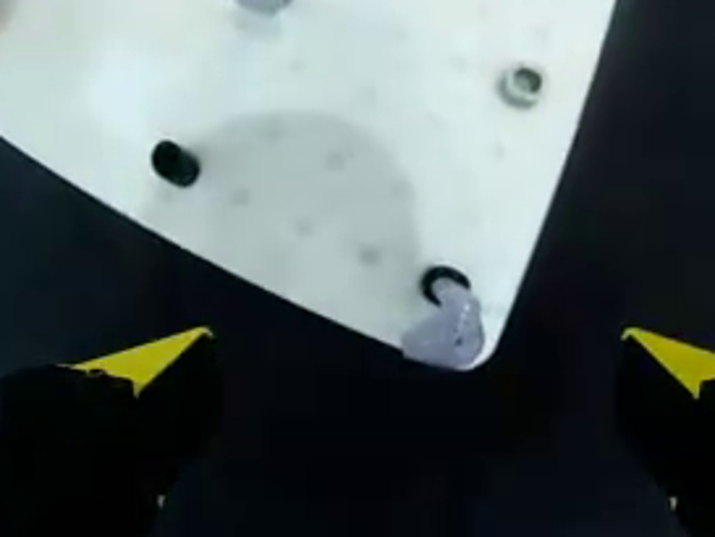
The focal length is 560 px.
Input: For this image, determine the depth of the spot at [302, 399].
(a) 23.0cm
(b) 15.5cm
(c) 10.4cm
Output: (b) 15.5cm
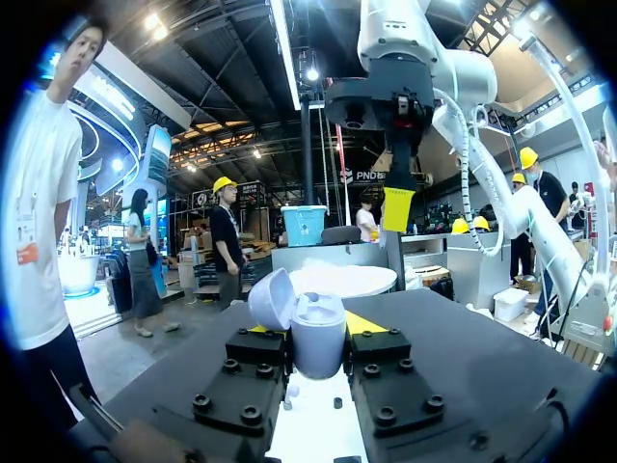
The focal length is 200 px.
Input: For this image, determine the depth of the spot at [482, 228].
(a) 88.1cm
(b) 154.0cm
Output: (b) 154.0cm
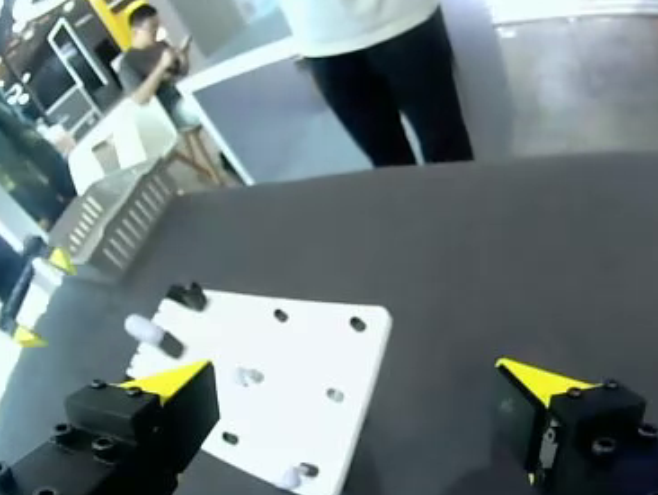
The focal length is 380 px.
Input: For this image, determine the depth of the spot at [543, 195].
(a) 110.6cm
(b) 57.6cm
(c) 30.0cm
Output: (c) 30.0cm
